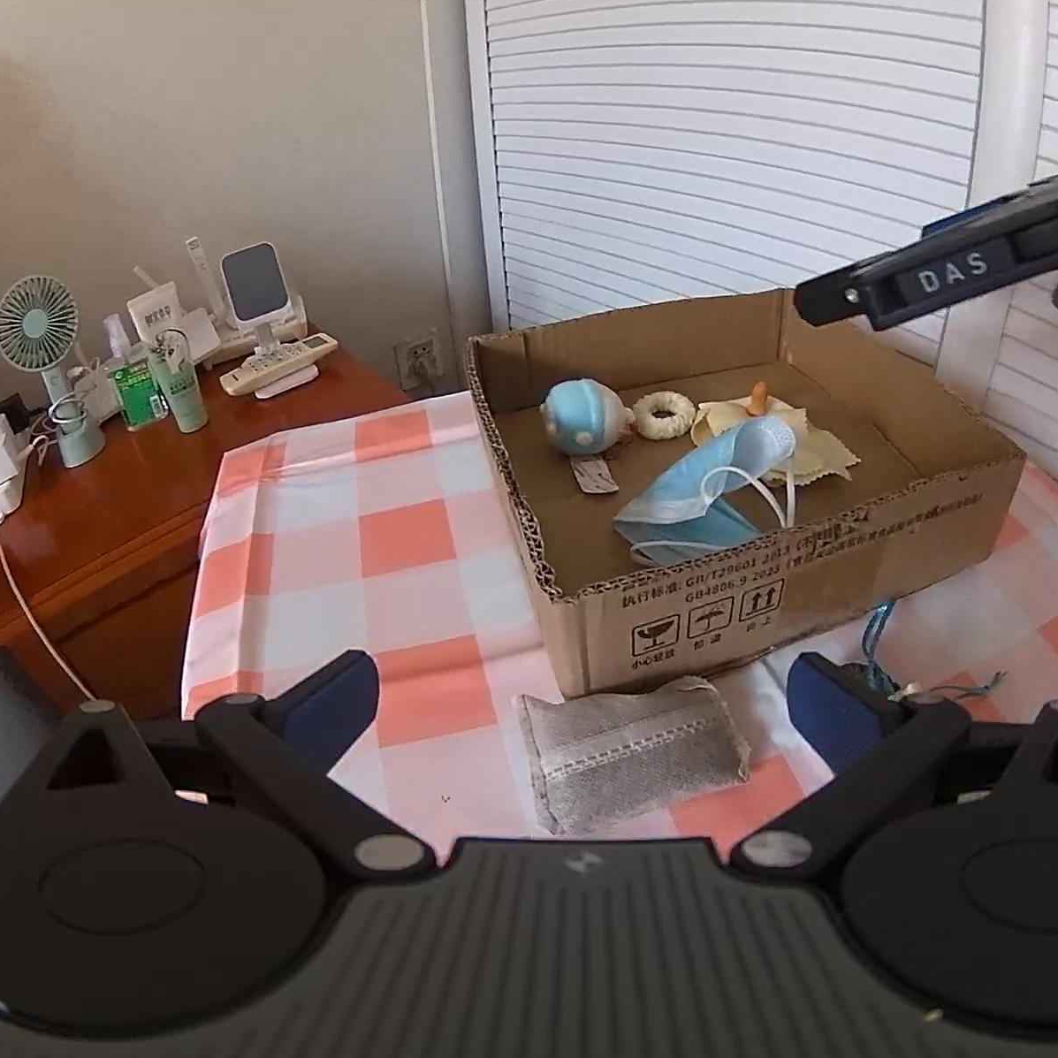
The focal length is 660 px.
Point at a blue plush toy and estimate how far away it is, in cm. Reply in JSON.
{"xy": [582, 417], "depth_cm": 38.0}
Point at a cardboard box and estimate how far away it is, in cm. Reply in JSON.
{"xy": [926, 497], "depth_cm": 26.4}
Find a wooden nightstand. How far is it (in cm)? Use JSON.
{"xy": [102, 536], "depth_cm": 47.1}
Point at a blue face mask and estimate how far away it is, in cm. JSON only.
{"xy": [681, 517], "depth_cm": 30.6}
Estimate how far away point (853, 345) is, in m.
0.411
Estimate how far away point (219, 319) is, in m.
0.731
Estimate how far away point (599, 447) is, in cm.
39.2
